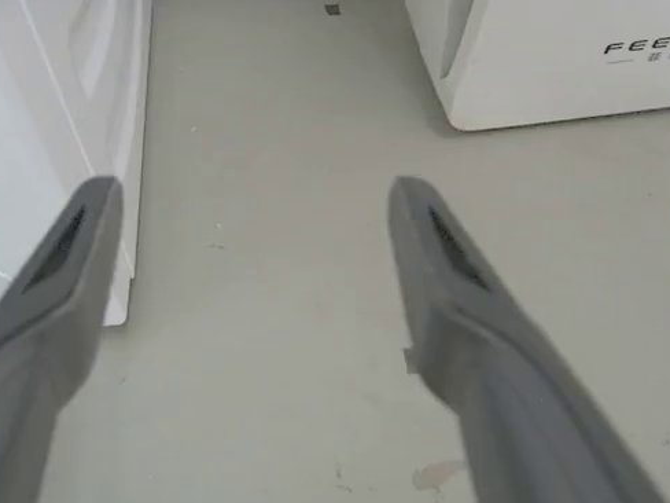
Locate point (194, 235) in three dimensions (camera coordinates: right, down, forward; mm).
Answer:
(-128, -14, 605)

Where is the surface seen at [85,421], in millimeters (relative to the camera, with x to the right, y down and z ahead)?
(-187, 127, 505)

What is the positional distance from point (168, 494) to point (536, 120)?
458 millimetres

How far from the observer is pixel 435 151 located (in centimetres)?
66.1

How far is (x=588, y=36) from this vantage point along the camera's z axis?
56.5 cm

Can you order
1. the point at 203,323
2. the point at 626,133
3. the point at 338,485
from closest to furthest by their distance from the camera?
the point at 338,485
the point at 203,323
the point at 626,133

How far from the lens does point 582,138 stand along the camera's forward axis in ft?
2.189

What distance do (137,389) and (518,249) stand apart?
13.05 inches

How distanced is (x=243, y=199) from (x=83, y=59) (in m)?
0.222

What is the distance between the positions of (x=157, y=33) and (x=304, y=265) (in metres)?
0.392

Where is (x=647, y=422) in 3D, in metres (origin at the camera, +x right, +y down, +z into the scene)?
(0.214, 0.116, 0.517)

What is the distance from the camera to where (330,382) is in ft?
1.737

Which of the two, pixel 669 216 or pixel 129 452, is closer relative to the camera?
pixel 129 452

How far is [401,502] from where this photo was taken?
0.483m

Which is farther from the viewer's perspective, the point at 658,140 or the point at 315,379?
the point at 658,140

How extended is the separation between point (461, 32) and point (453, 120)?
8.8cm

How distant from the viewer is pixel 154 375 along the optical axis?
1.733ft

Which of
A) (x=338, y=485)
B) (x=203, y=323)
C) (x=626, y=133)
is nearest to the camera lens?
(x=338, y=485)

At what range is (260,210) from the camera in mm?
622

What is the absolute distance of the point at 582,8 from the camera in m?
0.539

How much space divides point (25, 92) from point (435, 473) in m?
0.363

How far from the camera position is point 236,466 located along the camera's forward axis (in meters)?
0.492

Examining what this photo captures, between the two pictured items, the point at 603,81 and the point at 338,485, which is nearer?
the point at 338,485
